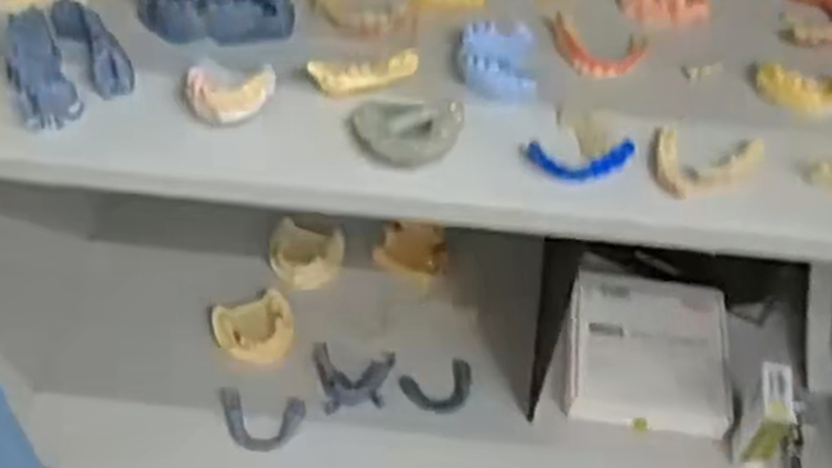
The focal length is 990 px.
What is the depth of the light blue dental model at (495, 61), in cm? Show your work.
Edge pixels: (453, 59), (534, 59)
True size ≈ 4.7 cm
Size in the image = 534 - 453 = 81 px
Distance = focal length × true size / size in the image = 990 × 4.7 / 81 = 57.4 cm
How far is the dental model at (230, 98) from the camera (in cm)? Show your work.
Edge pixels: (183, 86), (275, 91)
True size ≈ 5.1 cm
Size in the image = √((275 - 183)² + (91 - 86)²) = 92 px
Distance = focal length × true size / size in the image = 990 × 5.1 / 92 = 54.9 cm
